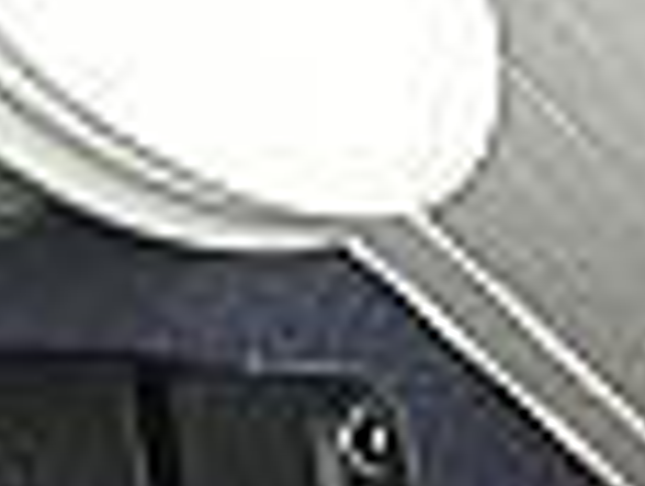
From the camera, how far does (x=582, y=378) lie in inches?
52.65

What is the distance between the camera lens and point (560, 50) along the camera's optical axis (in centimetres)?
91.8

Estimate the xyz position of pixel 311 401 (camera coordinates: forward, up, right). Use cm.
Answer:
(79.9, -11.9, -1.2)

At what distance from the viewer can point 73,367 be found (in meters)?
0.721

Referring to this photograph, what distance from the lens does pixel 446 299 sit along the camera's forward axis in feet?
4.281

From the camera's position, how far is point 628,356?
125.4 cm

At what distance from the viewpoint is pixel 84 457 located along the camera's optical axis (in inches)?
27.53

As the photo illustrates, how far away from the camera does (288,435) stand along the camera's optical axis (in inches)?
30.43

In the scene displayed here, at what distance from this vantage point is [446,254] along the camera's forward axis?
1230 mm

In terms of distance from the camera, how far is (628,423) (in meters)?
1.385
